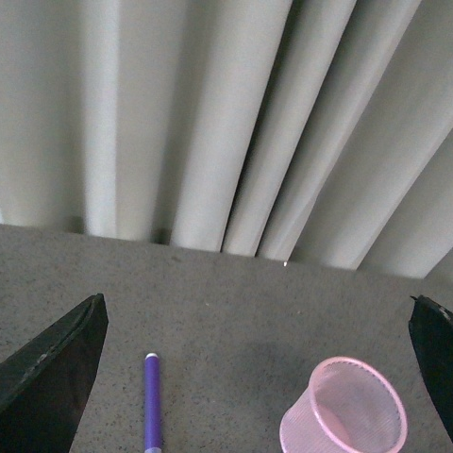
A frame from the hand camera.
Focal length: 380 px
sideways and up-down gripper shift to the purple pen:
left 7.4 centimeters / down 27.5 centimeters
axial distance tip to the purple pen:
13.5 centimeters
